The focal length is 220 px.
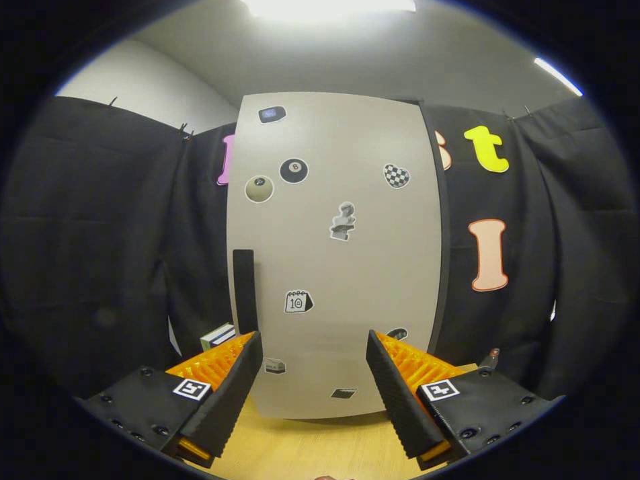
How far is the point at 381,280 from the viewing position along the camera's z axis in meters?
0.31

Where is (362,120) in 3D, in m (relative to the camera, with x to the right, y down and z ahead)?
(0.071, -0.234, 0.320)

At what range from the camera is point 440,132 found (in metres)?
0.71

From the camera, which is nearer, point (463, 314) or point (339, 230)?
point (339, 230)

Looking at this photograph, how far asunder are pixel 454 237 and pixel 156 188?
1.30 m

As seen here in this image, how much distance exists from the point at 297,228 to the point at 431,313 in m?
0.27

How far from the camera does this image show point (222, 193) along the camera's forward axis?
0.87 metres

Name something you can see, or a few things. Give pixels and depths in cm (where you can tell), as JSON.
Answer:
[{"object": "shoe cabinet", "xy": [334, 253], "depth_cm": 30.6}, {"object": "worktop", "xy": [302, 448]}, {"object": "dark handle", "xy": [244, 290]}]

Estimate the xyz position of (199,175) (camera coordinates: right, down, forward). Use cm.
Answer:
(-56.4, -35.1, 88.6)

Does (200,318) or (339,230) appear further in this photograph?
(200,318)

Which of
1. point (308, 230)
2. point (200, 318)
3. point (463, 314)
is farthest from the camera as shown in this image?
point (200, 318)

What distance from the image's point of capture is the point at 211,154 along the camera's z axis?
0.90 meters

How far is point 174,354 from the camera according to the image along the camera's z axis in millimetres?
753

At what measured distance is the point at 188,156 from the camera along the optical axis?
0.93m

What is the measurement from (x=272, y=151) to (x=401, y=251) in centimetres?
26.0

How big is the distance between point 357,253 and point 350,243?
0.02 m

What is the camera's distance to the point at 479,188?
2.172 ft

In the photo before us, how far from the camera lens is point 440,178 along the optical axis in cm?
33.2
